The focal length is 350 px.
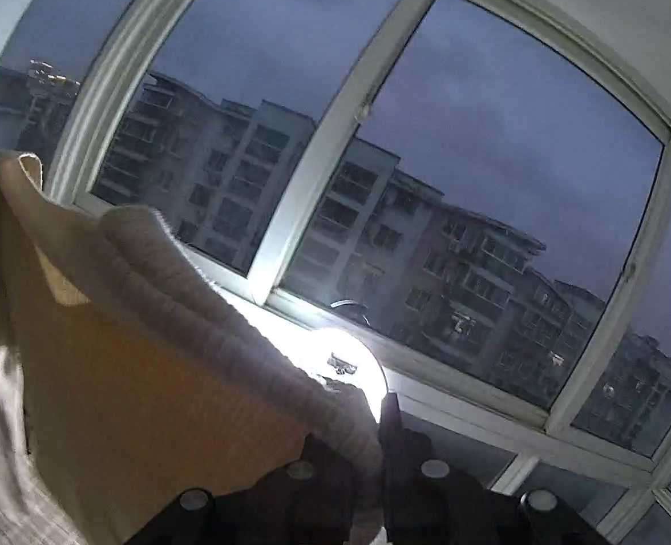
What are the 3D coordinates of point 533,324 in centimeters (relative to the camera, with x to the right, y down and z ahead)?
(52.9, 13.2, 82.4)

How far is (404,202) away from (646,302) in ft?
2.653

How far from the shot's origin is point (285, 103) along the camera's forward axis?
2.701 ft

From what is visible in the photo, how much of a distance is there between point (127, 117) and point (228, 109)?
0.361 metres

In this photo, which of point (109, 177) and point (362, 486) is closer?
point (362, 486)

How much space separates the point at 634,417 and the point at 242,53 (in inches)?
66.55

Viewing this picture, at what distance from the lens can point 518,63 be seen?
763 millimetres

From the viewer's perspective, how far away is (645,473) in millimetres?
772

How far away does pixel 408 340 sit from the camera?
0.850 m

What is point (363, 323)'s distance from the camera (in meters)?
0.845

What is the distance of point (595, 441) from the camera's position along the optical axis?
78.7 centimetres

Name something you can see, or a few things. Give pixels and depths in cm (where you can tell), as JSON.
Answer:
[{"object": "bright round lamp", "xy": [351, 363], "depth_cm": 67.1}, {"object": "garment", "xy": [151, 340]}]

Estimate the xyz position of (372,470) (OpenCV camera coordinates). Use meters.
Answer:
(0.009, 0.050, 0.078)

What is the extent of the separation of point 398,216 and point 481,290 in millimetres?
280

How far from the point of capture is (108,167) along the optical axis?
87.6cm

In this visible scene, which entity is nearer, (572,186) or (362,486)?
(362,486)

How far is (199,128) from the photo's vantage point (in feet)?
2.776

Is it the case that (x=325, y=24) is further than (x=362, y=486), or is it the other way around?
(x=325, y=24)
